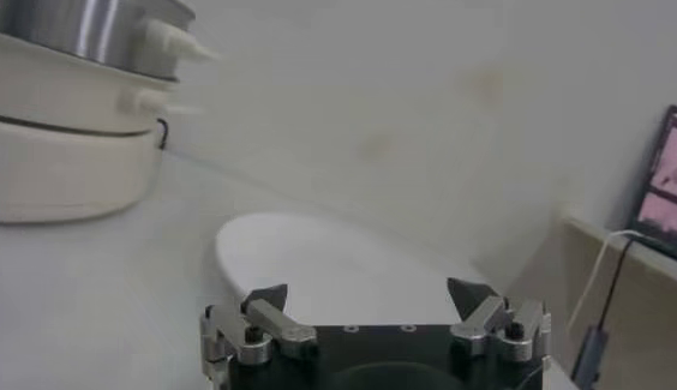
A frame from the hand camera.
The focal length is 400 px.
### Which is at a greater distance from the camera, point [493, 251] or point [145, 363]?
Point [493, 251] is deeper.

### How much farther off is point [336, 7] than point [76, 139]?
Looks like 35.1cm.

### depth check: point [142, 282] beyond point [265, 181]?
nope

### What is the depth value of point [623, 240]?
Close to 62.5cm.

### Give an estimate of the distance between point [145, 363] and point [493, 251].
Estimated: 68.2cm.

